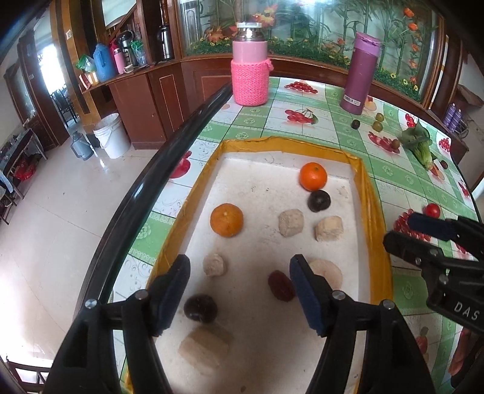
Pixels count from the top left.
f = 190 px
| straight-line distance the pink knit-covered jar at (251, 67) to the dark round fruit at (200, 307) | 371 mm |
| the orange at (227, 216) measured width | 32 mm |
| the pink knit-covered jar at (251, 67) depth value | 272 mm |
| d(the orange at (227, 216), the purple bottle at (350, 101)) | 422 mm |
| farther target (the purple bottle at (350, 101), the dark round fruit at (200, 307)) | The purple bottle |
